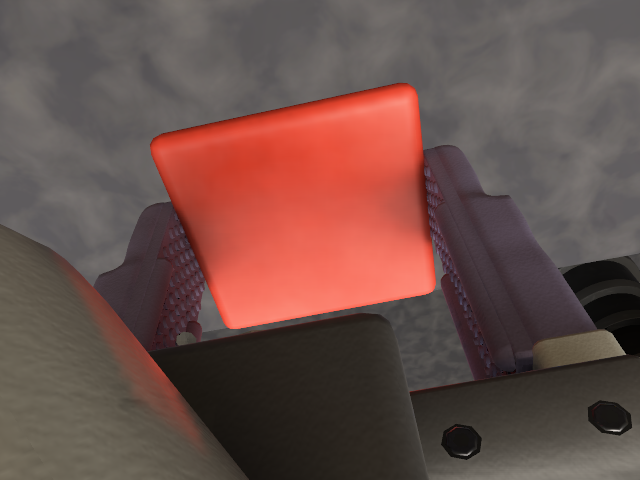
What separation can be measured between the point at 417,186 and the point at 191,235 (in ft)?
0.21

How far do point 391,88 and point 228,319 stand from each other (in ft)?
0.29

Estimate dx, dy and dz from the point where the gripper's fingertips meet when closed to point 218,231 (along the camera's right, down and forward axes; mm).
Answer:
(-25, 5, -7)

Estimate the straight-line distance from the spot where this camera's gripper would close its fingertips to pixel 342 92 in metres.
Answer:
0.24

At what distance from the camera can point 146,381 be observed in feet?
0.10

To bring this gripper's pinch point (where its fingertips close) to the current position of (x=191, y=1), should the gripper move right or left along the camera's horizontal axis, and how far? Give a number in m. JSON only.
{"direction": "left", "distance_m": 0.076}

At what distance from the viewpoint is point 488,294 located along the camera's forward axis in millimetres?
99

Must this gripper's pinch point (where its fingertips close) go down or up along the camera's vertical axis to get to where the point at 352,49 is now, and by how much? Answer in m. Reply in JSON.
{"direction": "up", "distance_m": 0.119}

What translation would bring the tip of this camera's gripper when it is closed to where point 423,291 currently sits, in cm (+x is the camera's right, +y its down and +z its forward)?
(3.6, 2.3, 1.0)

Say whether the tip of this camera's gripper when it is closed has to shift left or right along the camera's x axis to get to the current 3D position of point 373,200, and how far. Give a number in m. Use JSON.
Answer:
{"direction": "right", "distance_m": 0.019}

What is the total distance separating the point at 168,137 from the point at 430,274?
86 millimetres

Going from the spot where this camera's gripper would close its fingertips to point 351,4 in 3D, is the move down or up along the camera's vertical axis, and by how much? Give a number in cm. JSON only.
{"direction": "up", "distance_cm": 14.2}

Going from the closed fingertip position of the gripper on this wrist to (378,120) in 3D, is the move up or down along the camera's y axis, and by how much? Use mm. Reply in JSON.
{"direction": "up", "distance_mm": 22}

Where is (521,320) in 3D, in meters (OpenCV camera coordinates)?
(0.034, 0.014, 0.092)

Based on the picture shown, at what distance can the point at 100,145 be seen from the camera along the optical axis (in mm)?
388

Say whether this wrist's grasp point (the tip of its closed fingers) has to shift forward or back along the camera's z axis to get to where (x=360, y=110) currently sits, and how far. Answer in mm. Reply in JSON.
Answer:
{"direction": "back", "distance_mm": 26}

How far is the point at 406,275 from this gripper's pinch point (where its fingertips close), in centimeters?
3.6

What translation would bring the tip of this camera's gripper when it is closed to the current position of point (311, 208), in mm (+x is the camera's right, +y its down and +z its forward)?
(2, -1, -10)

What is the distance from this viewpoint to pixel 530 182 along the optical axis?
0.42 metres

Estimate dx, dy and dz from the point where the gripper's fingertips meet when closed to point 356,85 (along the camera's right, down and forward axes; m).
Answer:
(0.029, -0.099, 0.213)
